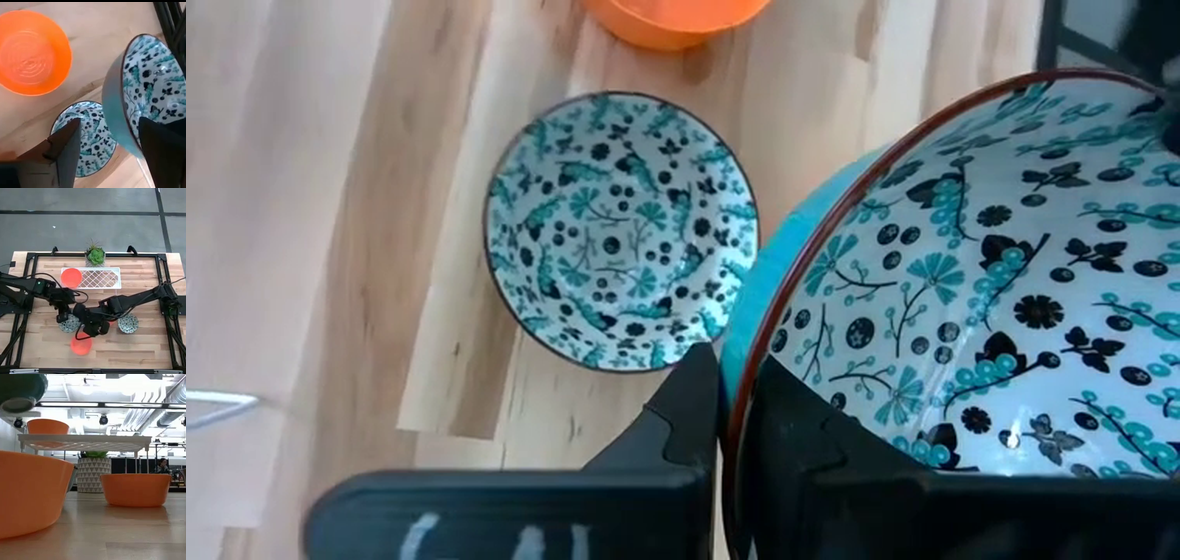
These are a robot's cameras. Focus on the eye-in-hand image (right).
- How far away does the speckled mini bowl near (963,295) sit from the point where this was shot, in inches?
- approx. 5.5 in
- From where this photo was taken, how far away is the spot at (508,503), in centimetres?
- approx. 3.4 cm
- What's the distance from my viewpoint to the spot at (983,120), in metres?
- approx. 0.093 m
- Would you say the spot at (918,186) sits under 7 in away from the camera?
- yes
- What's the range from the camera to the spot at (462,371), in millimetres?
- approx. 246 mm
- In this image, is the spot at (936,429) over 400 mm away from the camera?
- no
